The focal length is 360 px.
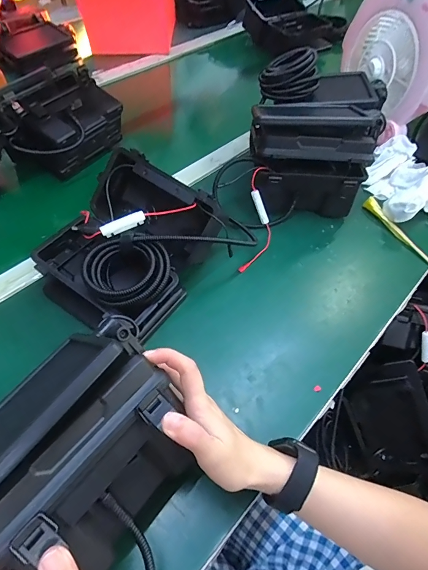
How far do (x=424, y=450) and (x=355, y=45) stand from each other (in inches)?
31.78

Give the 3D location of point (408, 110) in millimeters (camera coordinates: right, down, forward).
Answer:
(377, -339, 705)

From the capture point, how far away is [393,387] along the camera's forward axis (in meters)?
0.58

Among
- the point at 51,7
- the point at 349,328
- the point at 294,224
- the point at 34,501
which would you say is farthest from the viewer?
the point at 51,7

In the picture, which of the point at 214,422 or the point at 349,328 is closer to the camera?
the point at 214,422

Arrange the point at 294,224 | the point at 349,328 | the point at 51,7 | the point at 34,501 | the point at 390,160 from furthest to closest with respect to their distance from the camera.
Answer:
the point at 51,7
the point at 390,160
the point at 294,224
the point at 349,328
the point at 34,501

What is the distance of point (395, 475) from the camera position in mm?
635

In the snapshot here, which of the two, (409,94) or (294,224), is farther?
(409,94)

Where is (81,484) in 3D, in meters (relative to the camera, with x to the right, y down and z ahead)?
(-0.101, 0.152, 0.276)

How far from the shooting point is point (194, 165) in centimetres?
71.6

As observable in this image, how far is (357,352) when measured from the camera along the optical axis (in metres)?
0.48

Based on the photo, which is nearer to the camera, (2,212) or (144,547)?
(144,547)

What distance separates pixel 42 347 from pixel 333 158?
49.1 centimetres

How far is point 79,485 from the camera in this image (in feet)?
0.90

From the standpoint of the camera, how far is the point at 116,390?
293 millimetres

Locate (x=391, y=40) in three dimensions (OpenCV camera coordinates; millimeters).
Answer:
(331, -456, 676)

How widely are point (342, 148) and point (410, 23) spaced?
12.61 inches

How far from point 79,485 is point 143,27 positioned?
3.432 ft

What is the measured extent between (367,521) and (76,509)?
251mm

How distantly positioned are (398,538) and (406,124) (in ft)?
2.29

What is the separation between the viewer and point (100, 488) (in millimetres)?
284

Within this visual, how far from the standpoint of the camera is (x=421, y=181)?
0.60 metres

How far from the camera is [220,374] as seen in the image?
17.58 inches
